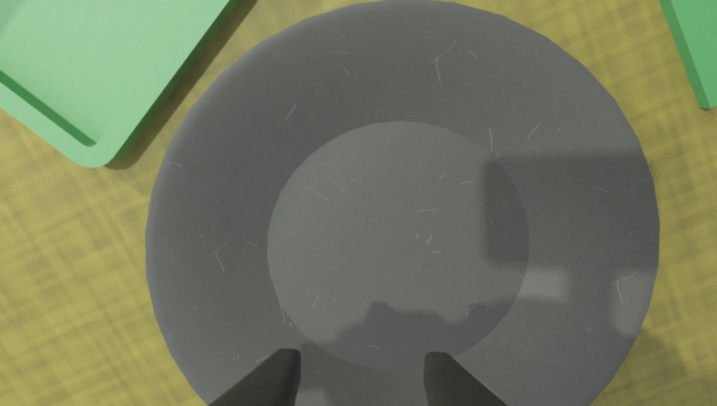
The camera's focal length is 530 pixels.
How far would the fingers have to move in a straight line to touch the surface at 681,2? 5.6 inches
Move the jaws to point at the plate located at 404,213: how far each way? right by 0.5 inches, up by 0.7 inches
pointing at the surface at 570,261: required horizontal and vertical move right by 2.7 inches, up by 0.1 inches
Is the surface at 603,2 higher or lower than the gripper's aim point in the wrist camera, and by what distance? up by 3.3 inches
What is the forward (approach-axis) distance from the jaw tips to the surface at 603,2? 2.8 inches
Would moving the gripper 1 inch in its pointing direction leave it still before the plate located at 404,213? yes
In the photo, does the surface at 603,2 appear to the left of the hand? no
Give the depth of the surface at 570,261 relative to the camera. 6.9 inches
